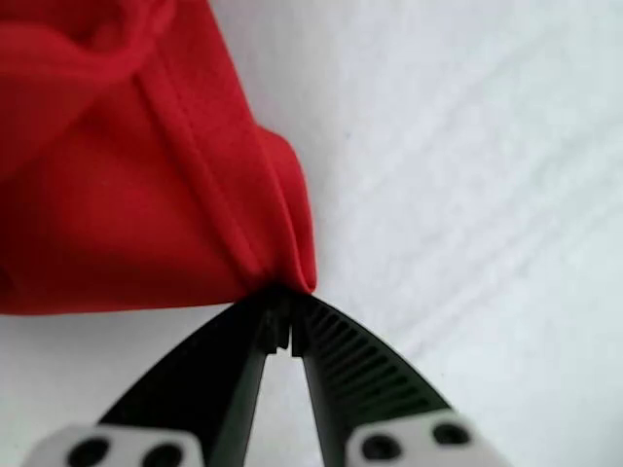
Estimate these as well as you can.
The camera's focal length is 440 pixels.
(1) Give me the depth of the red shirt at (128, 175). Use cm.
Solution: It's roughly 11.9 cm from the lens.
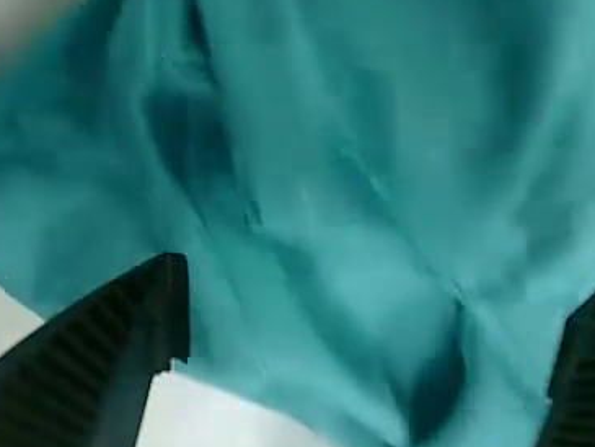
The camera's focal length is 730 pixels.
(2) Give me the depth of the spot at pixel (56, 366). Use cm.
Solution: It's roughly 9.8 cm from the lens.
